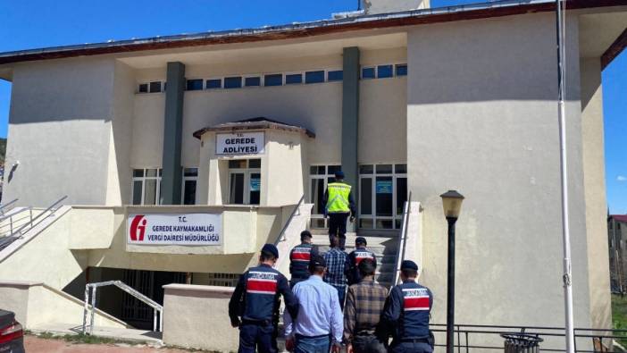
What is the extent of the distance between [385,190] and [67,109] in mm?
11754

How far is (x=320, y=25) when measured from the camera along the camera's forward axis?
615 inches

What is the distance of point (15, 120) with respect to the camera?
19.2m

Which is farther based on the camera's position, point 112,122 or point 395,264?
point 112,122

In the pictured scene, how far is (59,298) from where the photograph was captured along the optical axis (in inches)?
443

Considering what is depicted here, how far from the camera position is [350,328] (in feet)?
17.4

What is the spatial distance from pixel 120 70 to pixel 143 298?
32.1ft

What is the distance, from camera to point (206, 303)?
361 inches

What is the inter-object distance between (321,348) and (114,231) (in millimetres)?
12312

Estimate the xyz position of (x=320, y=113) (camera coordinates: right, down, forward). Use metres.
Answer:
(0.23, -2.11, 17.14)

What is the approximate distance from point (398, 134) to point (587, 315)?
7276mm

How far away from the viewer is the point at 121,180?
18500mm

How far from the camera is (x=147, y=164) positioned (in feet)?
61.9

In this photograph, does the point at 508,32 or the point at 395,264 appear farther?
the point at 508,32

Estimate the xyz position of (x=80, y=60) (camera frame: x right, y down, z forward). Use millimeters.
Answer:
(-8452, -4218, 18484)

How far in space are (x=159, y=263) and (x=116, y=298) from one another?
511 cm

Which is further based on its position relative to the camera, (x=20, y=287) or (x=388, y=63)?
(x=388, y=63)

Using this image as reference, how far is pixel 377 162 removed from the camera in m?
16.5

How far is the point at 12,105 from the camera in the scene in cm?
1930

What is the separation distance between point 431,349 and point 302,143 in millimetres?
12009

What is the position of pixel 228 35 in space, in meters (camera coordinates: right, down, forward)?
(-2.78, -4.59, 16.56)

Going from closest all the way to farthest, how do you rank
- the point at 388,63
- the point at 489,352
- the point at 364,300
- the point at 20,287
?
1. the point at 364,300
2. the point at 20,287
3. the point at 489,352
4. the point at 388,63

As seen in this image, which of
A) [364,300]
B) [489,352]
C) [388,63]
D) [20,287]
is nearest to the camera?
[364,300]
